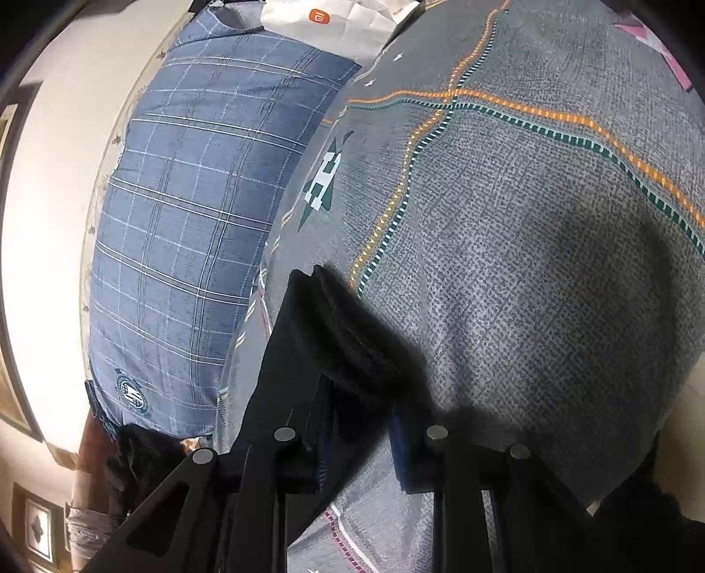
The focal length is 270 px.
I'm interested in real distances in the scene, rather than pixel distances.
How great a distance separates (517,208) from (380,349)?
91 millimetres

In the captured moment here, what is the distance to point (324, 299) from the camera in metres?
0.172

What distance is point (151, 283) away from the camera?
462mm

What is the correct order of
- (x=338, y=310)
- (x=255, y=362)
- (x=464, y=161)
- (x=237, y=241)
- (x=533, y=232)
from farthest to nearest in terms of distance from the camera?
(x=237, y=241)
(x=255, y=362)
(x=338, y=310)
(x=464, y=161)
(x=533, y=232)

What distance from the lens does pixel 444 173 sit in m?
0.119

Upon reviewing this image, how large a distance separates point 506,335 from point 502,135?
89 millimetres

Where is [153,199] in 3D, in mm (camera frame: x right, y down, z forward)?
(-386, -212, 392)

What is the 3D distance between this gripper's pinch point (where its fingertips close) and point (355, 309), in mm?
47

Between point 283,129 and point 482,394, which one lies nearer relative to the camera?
point 482,394

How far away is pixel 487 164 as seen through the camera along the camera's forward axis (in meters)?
0.098

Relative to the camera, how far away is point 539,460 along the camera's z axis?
0.188ft

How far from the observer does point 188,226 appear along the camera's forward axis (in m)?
0.427

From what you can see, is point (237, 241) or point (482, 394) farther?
point (237, 241)

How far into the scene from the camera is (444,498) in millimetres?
51

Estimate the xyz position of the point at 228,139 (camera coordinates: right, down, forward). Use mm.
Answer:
(-217, -296, 372)

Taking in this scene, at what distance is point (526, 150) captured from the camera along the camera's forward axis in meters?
0.080

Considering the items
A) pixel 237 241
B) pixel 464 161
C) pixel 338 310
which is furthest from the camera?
pixel 237 241

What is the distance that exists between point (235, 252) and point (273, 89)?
0.311 metres

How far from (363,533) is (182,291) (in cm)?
53.4

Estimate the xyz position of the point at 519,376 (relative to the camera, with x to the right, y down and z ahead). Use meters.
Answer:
(0.056, 0.023, 0.077)

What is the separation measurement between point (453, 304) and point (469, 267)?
0.017 m

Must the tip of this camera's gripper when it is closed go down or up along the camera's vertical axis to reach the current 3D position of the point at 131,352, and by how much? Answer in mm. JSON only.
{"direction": "down", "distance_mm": 76}

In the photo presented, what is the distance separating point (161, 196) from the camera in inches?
15.46

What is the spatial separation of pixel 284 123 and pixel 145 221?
333 millimetres

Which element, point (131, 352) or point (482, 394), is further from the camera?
point (131, 352)

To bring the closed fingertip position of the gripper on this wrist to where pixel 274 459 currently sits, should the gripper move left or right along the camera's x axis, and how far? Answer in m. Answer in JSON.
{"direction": "left", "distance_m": 0.023}

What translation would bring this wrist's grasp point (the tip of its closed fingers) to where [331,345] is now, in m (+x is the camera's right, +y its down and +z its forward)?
(-0.013, -0.016, 0.017)
